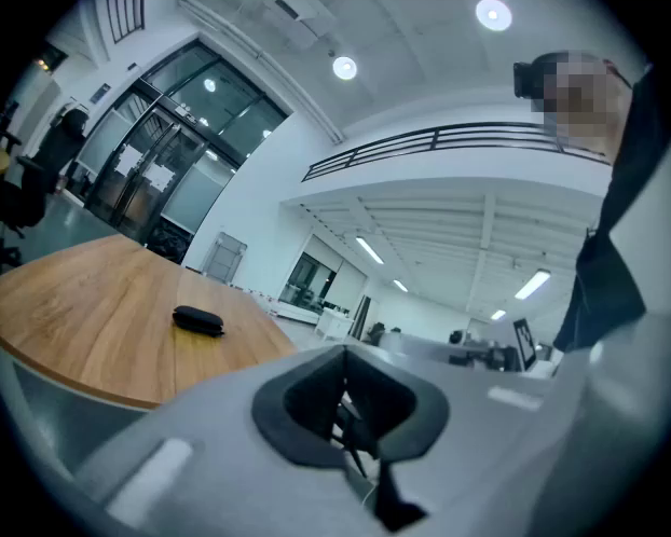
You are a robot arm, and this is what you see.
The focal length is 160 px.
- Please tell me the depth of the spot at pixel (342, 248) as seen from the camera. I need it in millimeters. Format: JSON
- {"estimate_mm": 4547}
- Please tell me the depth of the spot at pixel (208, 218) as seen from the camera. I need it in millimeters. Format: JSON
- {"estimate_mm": 2452}
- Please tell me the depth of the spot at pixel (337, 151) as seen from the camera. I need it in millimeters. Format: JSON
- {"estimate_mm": 3195}
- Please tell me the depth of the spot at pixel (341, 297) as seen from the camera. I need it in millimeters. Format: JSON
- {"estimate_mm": 5084}
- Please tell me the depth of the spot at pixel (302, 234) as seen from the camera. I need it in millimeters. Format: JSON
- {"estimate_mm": 3688}
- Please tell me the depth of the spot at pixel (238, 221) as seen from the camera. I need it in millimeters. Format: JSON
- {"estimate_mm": 2792}
